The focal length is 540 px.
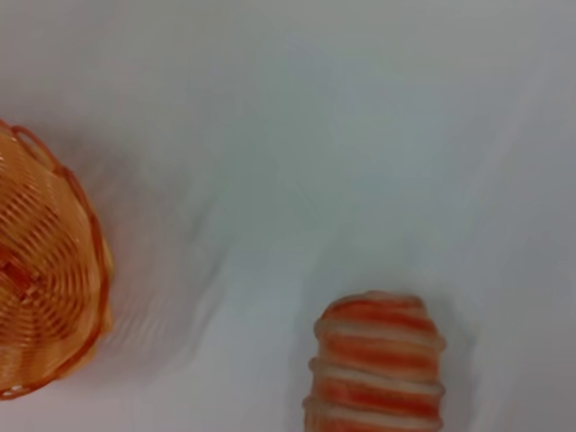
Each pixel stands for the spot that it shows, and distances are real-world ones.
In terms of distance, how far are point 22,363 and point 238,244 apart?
0.407 feet

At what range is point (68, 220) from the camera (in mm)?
291

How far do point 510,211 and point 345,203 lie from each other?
0.086m

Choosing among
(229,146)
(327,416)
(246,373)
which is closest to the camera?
(327,416)

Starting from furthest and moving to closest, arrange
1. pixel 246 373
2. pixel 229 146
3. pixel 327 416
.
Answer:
1. pixel 229 146
2. pixel 246 373
3. pixel 327 416

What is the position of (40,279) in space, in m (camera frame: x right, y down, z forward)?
(-0.135, 0.033, 0.293)

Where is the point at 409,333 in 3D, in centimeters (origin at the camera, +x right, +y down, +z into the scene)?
(5.2, 5.2, 24.5)

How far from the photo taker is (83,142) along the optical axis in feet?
1.081

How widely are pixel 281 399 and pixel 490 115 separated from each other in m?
0.189

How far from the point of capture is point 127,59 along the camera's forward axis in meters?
0.340

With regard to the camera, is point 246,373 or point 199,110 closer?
point 246,373

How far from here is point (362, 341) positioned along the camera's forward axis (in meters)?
0.244

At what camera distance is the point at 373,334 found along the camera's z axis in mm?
244

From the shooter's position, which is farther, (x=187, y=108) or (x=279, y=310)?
(x=187, y=108)

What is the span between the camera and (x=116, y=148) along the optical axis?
32.6cm

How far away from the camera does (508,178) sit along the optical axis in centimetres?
29.1

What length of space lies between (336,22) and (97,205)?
0.178 meters

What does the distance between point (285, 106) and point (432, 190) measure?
0.097 m

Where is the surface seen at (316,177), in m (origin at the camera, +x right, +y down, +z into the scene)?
(0.013, -0.022, 0.306)

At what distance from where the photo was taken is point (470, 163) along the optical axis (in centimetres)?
29.6

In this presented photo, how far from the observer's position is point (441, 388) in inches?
9.69

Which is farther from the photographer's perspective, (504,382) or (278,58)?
(278,58)
